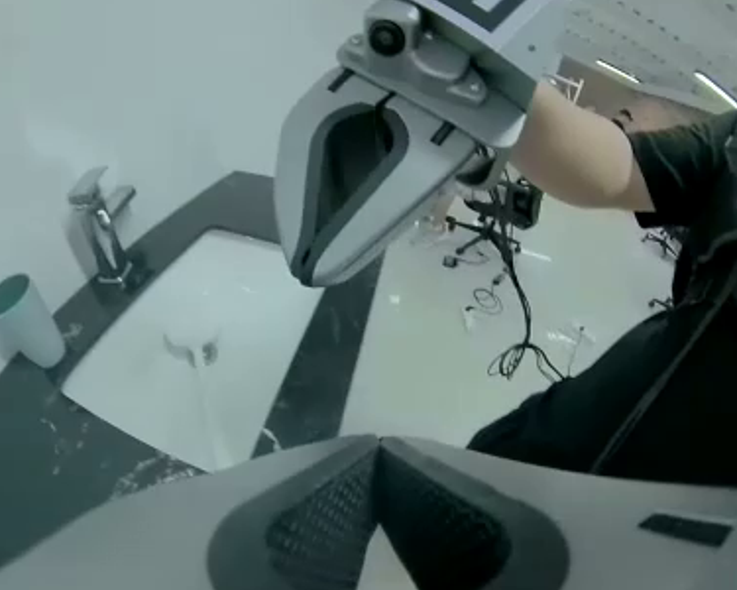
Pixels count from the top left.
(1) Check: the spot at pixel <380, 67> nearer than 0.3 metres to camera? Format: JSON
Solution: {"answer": true}
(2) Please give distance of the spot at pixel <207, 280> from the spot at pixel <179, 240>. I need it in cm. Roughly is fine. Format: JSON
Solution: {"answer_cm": 17}
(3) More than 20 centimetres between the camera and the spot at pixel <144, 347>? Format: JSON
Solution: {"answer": true}
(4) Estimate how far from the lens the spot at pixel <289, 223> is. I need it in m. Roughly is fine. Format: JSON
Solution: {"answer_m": 0.14}
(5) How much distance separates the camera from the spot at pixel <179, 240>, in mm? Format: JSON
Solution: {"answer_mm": 668}
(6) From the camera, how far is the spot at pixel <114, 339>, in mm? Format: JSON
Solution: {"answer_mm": 465}
